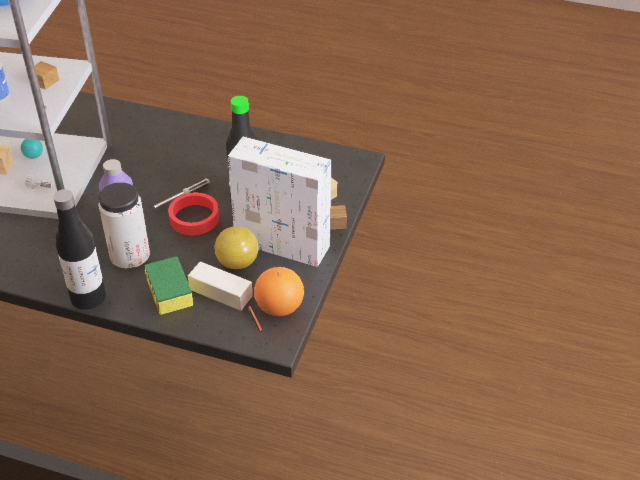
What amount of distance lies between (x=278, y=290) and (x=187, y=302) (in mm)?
168

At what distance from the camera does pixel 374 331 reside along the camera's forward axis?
104.02 inches

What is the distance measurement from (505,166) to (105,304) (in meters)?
1.920

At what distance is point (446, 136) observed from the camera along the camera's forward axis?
10.816 ft

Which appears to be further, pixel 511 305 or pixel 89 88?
pixel 89 88

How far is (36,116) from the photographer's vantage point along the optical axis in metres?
1.630

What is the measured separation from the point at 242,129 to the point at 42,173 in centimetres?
44.2

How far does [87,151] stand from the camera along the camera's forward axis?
6.090 feet

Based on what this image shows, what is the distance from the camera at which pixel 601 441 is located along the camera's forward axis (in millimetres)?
2380

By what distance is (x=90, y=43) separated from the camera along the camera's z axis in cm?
172.4

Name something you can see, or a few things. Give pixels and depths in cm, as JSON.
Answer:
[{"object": "cube", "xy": [338, 217], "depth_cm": 169.8}, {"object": "bottle", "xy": [77, 255], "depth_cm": 148.5}]

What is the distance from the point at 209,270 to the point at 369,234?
1388mm

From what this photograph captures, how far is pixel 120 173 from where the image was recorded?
64.35 inches

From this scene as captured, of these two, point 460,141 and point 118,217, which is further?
point 460,141

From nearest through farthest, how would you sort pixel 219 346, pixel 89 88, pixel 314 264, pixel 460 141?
pixel 219 346
pixel 314 264
pixel 460 141
pixel 89 88

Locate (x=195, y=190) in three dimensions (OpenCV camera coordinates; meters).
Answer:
(-0.240, -0.096, 1.788)

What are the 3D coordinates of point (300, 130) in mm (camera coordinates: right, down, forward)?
(-70, -392, 3318)

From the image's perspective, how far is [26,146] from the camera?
180.8cm
